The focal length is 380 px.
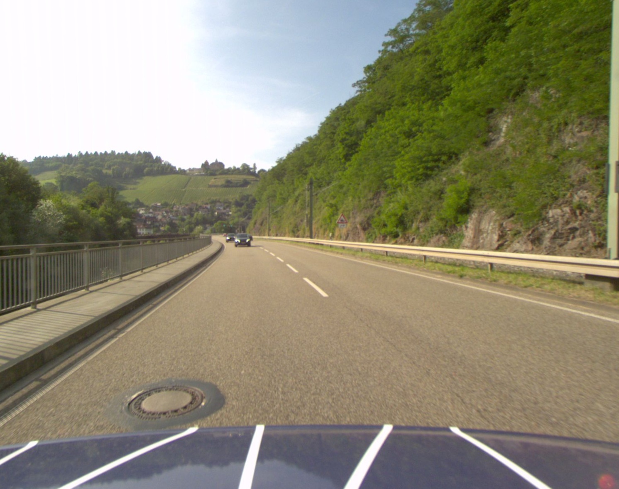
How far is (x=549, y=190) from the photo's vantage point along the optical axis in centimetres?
1875

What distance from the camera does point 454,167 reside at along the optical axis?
106ft

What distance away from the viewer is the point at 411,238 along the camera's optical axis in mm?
34752

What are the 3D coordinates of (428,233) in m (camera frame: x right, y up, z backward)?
(9.13, 0.91, -31.37)

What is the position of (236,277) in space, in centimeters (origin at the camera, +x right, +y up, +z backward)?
(-285, -127, -1424)

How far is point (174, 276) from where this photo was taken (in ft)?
43.7

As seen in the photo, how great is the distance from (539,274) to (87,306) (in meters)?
10.6

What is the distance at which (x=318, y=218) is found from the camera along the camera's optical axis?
241ft

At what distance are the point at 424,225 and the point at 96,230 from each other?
59.1 m

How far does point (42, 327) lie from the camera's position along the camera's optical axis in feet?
19.1

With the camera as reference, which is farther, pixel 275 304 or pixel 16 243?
pixel 16 243

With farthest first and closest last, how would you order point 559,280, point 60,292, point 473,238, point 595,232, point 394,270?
point 473,238, point 595,232, point 394,270, point 559,280, point 60,292

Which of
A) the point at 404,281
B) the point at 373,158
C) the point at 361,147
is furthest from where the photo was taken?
the point at 361,147

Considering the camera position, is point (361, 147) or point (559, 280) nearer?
point (559, 280)

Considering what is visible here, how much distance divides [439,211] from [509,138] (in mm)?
7113

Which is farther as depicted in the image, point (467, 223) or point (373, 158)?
point (373, 158)

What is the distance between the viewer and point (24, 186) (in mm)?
42555

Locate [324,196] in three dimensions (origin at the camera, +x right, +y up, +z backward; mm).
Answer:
(2470, 9697, -77762)

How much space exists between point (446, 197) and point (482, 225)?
24.2 feet

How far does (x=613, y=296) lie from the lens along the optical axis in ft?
24.5

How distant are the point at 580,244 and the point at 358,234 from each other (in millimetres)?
34187

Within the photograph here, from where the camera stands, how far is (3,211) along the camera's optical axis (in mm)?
32794

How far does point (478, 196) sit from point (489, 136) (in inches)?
237
